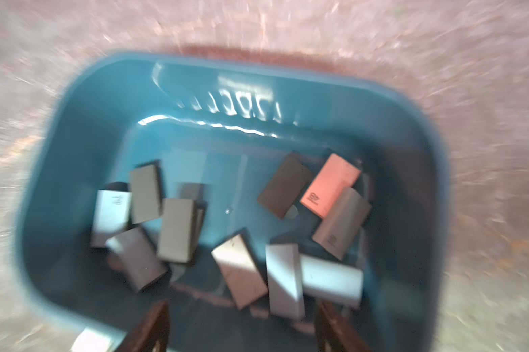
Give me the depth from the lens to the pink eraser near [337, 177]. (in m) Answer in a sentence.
The camera is separated from the pink eraser near [337, 177] by 0.175 m.
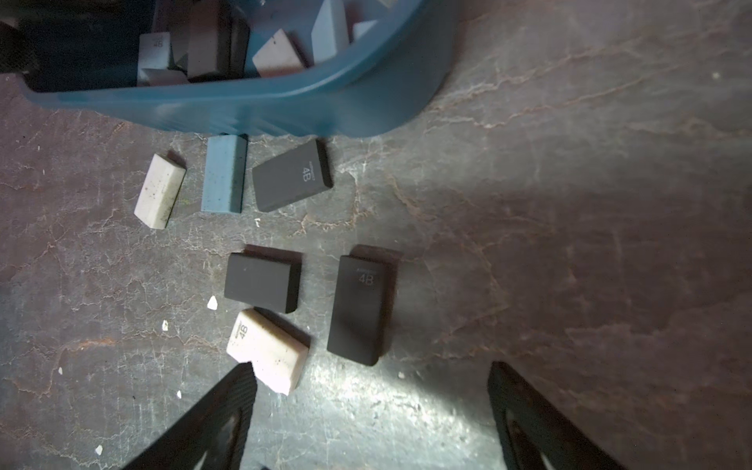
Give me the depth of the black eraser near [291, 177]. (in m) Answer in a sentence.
The camera is separated from the black eraser near [291, 177] by 0.142 m.
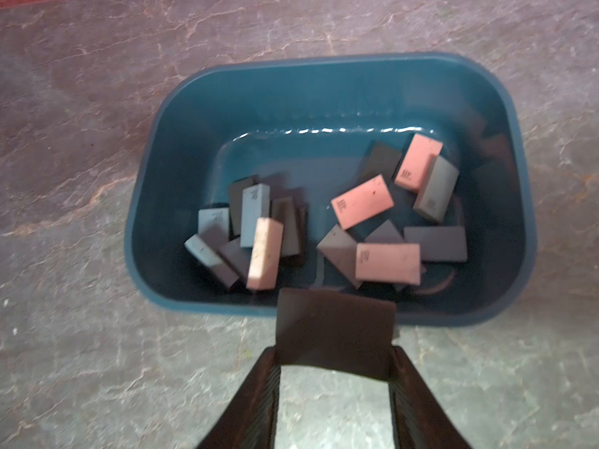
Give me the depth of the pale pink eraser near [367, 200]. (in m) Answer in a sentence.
The camera is separated from the pale pink eraser near [367, 200] by 0.198 m.
